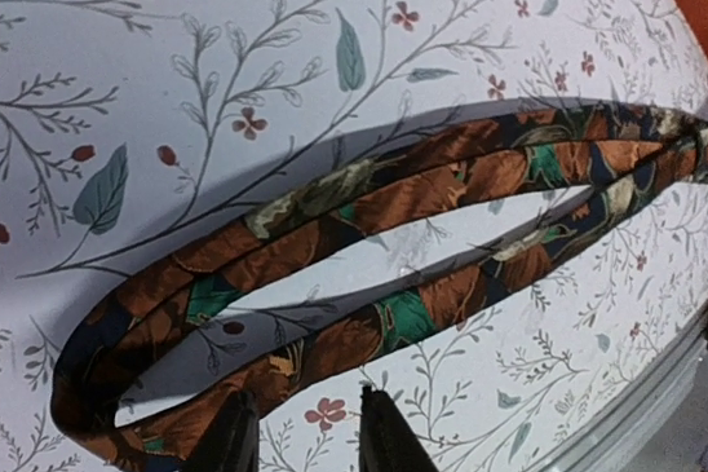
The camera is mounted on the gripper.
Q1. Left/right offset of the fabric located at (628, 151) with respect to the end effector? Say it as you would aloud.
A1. Right by twenty-two centimetres

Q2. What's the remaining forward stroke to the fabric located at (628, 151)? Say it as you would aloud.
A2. Seventeen centimetres

